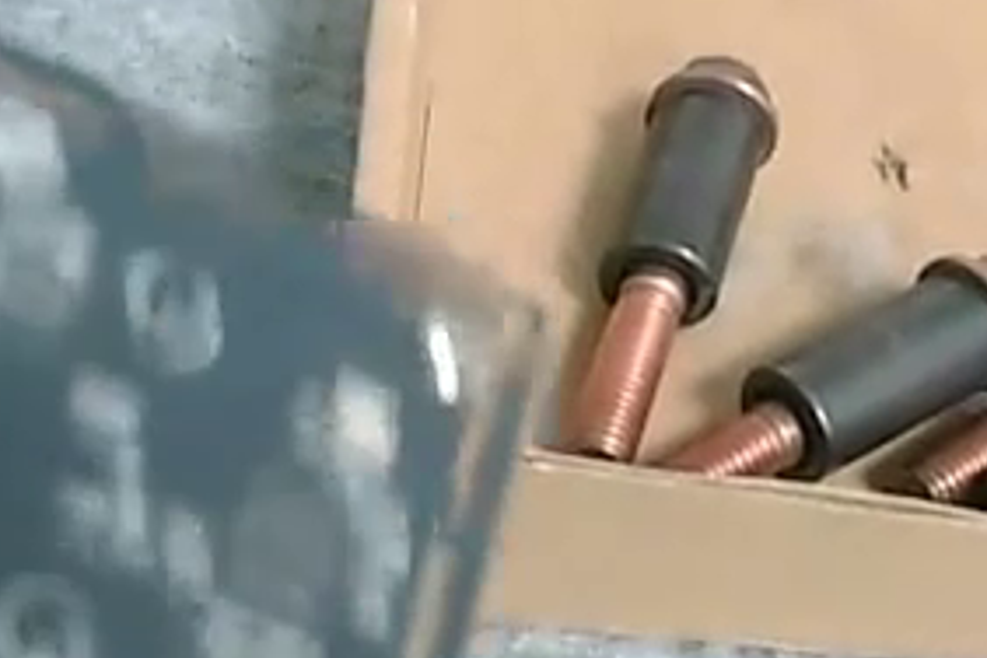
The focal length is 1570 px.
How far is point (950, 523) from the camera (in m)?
0.18
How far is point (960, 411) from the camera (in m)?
0.23
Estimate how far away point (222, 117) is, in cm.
25.1
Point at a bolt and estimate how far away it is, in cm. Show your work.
Location: (708, 120)
Endpoints: (617, 244), (723, 279)
Span in pixels = sqrt((723 - 617)**2 + (279 - 244)**2) = 112 px
Real span ~ 1.6 cm
Depth = focal length * real span / span in pixels = 1570 * 1.6 / 112 = 22.4 cm
